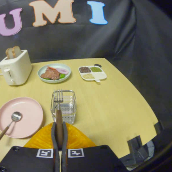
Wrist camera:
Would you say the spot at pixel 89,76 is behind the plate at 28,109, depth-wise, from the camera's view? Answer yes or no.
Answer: yes
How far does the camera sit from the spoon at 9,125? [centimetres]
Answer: 22.6 cm
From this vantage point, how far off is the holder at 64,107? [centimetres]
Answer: 36.2 cm
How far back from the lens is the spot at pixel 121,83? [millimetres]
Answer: 554 mm
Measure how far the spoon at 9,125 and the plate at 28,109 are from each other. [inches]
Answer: 4.6 in
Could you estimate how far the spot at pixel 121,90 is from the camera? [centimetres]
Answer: 50.5 cm
